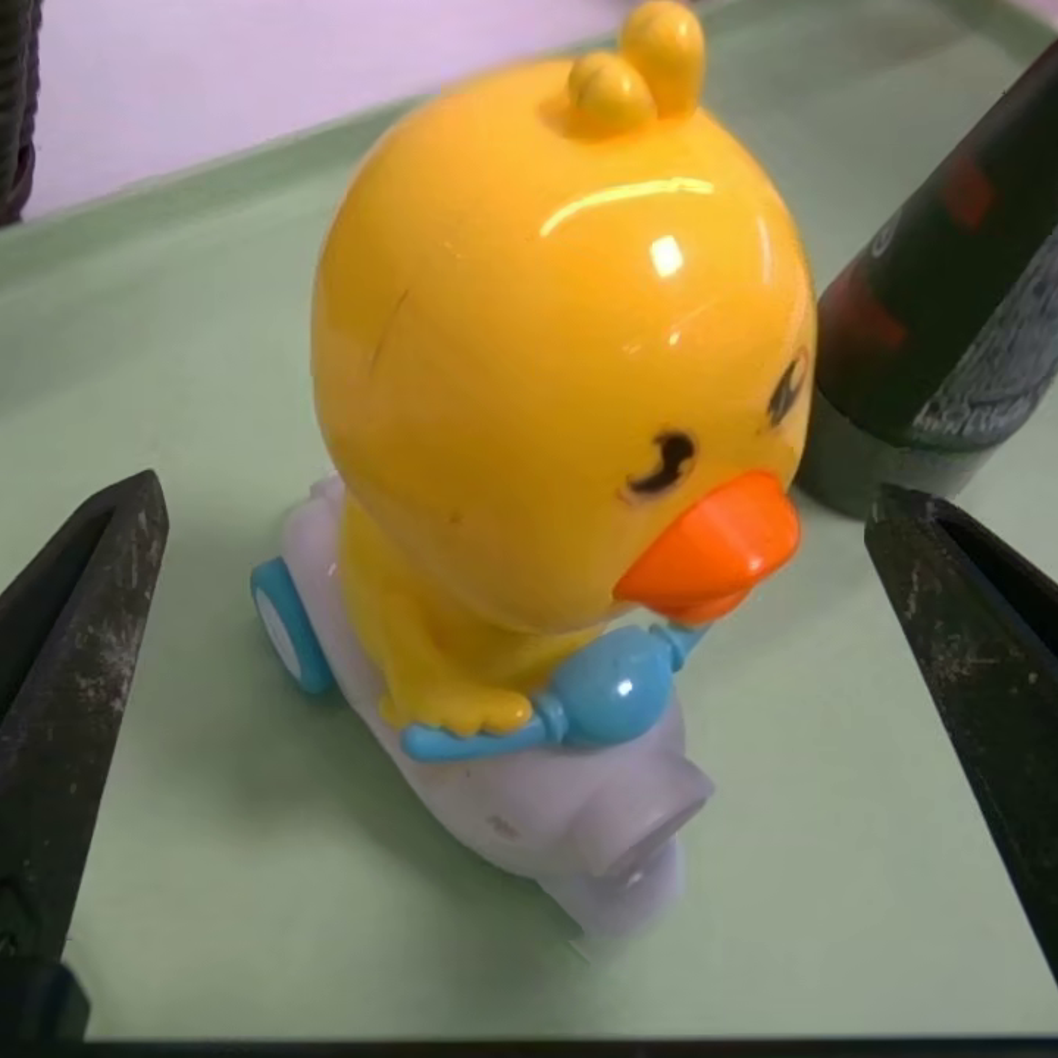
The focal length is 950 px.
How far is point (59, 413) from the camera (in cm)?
20.5
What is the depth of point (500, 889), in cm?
16.1
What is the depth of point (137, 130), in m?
0.27
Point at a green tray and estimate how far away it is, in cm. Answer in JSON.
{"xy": [71, 354], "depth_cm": 21.4}
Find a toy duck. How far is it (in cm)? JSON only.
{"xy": [562, 310], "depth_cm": 7.9}
